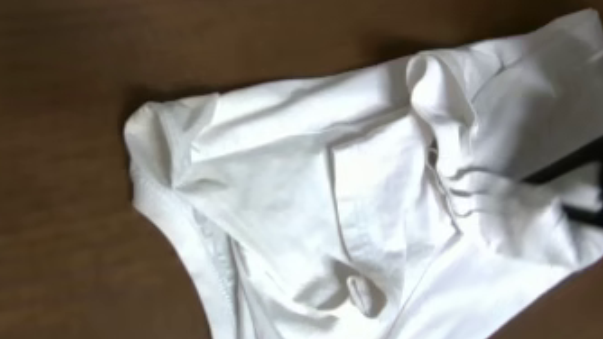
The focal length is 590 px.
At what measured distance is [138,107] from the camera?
1.345 feet

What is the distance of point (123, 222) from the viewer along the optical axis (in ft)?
1.258

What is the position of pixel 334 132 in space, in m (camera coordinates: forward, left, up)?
(0.452, -0.023, 0.027)

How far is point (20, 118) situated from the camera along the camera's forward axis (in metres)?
0.377

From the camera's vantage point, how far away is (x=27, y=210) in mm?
362

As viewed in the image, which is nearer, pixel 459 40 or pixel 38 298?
pixel 38 298

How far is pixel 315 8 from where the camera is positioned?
0.488 m

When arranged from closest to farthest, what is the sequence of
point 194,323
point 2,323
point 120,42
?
point 2,323 < point 194,323 < point 120,42

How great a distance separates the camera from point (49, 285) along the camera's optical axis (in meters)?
0.354

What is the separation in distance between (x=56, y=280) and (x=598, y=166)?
0.353m

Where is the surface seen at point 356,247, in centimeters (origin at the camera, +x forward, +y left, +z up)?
(42.0, -3.6, -5.5)

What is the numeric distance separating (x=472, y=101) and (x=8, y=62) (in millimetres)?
362

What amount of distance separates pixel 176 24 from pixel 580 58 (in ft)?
1.180

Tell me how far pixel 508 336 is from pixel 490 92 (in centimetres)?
19.8

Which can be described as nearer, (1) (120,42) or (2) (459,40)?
(1) (120,42)

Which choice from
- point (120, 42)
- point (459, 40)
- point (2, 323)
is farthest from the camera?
point (459, 40)

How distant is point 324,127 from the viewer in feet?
1.483

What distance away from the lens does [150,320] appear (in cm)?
37.2

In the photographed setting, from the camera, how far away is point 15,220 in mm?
357

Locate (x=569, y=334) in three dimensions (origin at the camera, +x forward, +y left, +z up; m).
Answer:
(0.484, -0.203, -0.128)

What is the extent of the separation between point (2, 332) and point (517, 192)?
0.369 metres

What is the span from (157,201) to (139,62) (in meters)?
0.112

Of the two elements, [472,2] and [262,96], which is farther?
[472,2]
